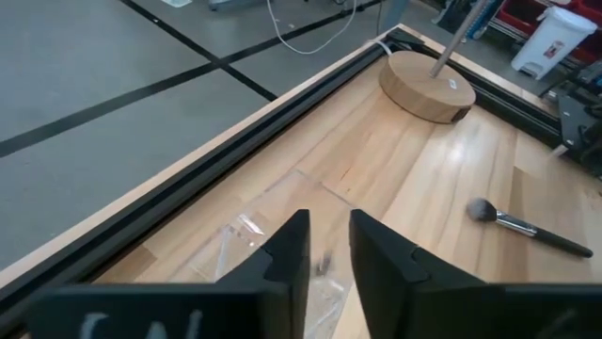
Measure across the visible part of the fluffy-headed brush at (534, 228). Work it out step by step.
Real size ≈ 12.9 cm
Endpoints: (466, 205), (581, 244)
Size in pixels = sqrt((581 - 466)^2 + (244 - 205)^2) = 121 px
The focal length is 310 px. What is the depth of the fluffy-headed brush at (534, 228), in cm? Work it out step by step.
Distance from the camera = focal length * real size / size in pixels = 310 * 12.9 / 121 = 33.0 cm
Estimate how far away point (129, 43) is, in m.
1.730
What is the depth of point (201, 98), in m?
1.605
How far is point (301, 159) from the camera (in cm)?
30.4
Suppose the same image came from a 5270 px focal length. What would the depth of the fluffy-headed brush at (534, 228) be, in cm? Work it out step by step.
Distance from the camera = focal length * real size / size in pixels = 5270 * 12.9 / 121 = 561.8 cm
